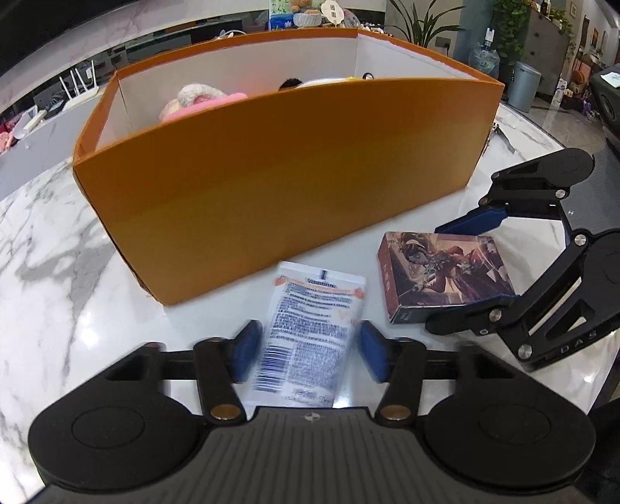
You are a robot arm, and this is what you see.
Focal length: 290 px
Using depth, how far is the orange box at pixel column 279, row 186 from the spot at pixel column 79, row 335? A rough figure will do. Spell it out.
Eighteen centimetres.
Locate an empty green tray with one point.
Not in view.
